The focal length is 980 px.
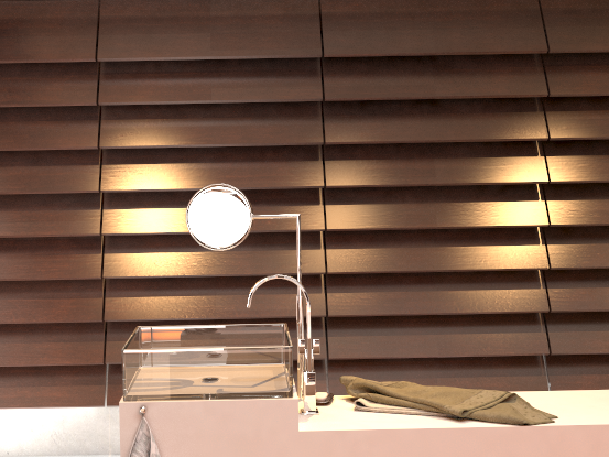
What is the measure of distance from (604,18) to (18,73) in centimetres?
260

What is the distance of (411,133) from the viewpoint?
4.29 metres

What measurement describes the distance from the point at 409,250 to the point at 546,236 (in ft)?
2.04

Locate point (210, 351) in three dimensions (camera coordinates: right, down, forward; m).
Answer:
(-0.22, 0.29, 2.32)

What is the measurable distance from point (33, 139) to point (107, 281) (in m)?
0.70

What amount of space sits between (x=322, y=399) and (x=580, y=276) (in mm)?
2203

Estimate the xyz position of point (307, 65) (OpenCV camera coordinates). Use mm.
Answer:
(14, -722, 4315)

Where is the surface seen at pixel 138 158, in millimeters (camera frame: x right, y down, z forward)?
(-736, -312, 4285)

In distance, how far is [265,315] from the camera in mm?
4289

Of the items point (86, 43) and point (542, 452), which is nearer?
point (542, 452)

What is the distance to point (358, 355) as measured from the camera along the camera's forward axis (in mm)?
4329

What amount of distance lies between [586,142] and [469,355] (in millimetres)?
1082

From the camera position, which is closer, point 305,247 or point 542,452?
point 542,452

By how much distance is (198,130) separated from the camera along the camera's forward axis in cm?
425

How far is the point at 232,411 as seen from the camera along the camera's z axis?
233 centimetres

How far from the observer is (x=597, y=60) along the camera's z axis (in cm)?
439

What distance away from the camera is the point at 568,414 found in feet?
8.14

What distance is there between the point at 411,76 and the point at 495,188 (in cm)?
63

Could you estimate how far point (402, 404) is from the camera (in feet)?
8.24

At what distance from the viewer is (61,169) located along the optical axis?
424 cm

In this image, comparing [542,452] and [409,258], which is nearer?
[542,452]
